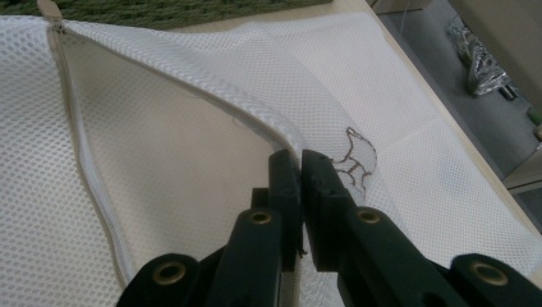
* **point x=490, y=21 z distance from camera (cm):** 101.6
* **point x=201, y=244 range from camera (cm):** 20.4
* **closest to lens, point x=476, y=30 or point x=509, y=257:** point x=509, y=257
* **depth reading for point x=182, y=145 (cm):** 23.0
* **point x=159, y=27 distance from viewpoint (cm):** 26.5
